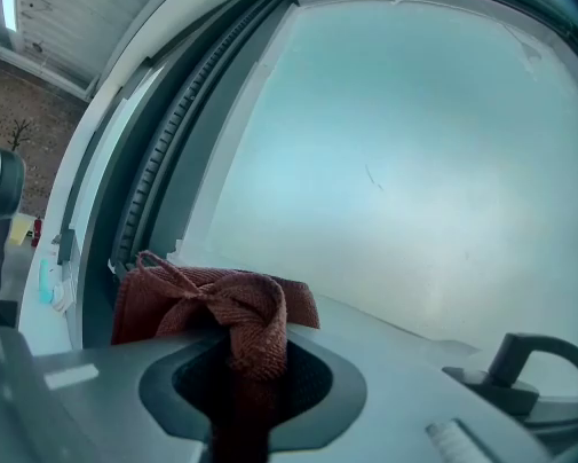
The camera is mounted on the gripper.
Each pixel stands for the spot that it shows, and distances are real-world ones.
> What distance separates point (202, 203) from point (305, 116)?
roughly 184 mm
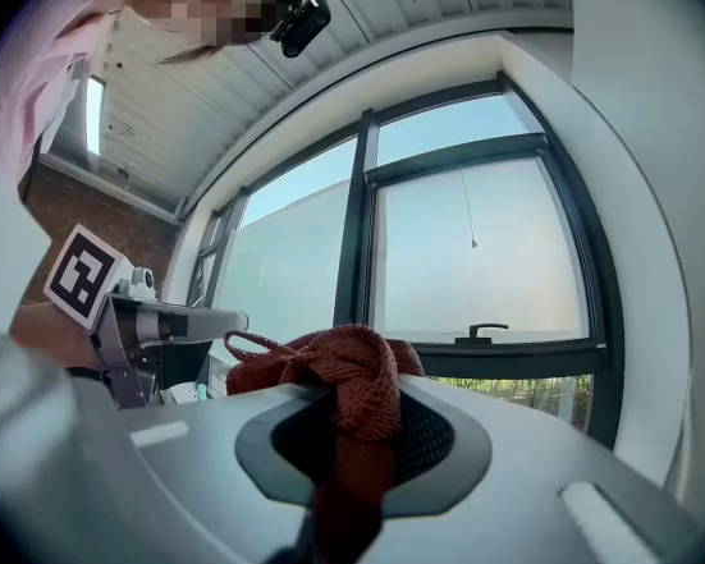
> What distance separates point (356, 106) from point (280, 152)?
roughly 811 mm
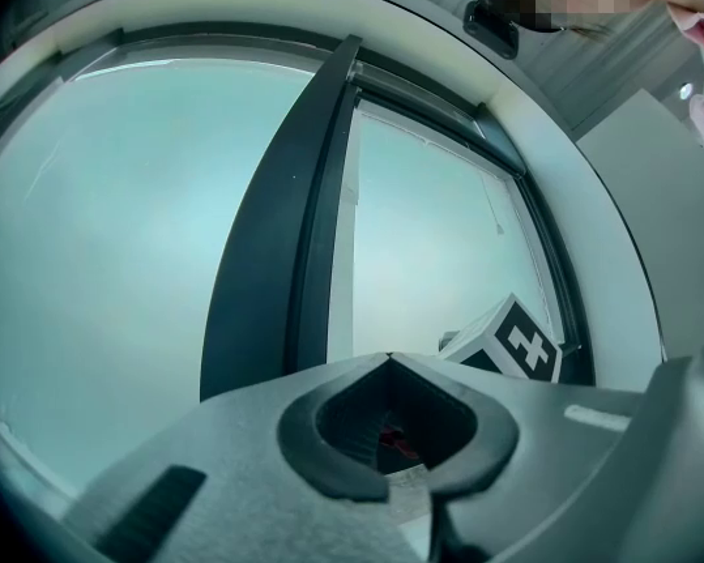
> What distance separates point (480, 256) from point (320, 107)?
roughly 522 mm
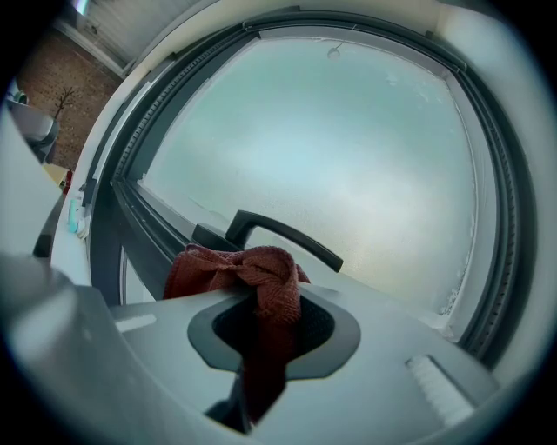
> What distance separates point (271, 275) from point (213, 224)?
roughly 148 mm
